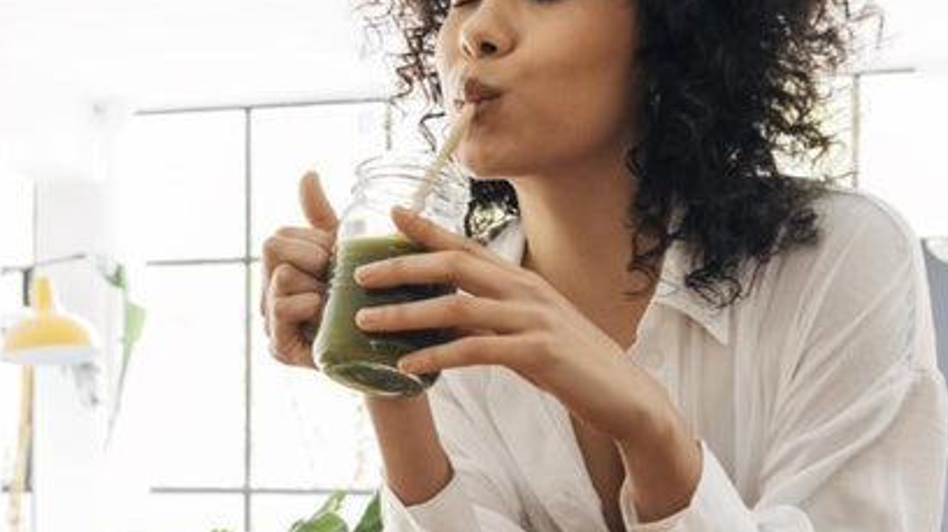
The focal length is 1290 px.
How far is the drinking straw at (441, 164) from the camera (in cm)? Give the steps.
Edge pixels: (472, 105), (417, 209)
Actual size ≈ 8.1 cm
Size in pixels = sqrt((472 - 417)^2 + (209 - 105)^2) = 118 px
Depth = focal length * actual size / size in pixels = 1290 * 8.1 / 118 = 88.6 cm
